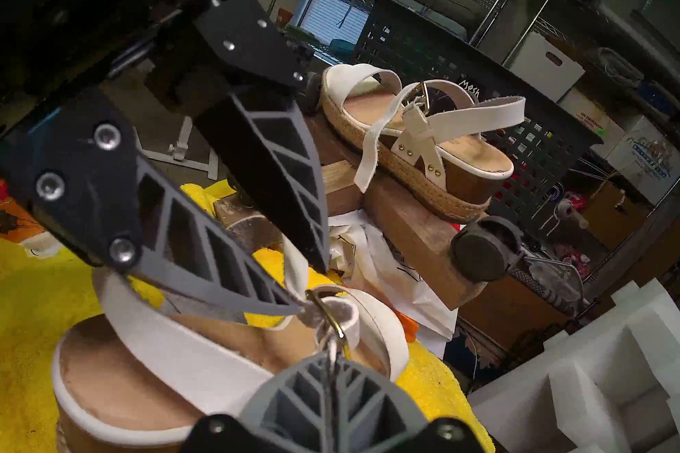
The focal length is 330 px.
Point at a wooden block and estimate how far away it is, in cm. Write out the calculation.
Pixel: (419, 234)
Opposite edges: (403, 256), (443, 220)
Apparent span = sqrt((443 - 403)^2 + (256 - 220)^2) = 54 px
Physical span: about 4.8 cm
Distance = focal length * physical span / apparent span = 330 * 4.8 / 54 = 29.3 cm
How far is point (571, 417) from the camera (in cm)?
74.3
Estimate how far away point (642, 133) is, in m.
1.434
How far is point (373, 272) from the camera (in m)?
0.345
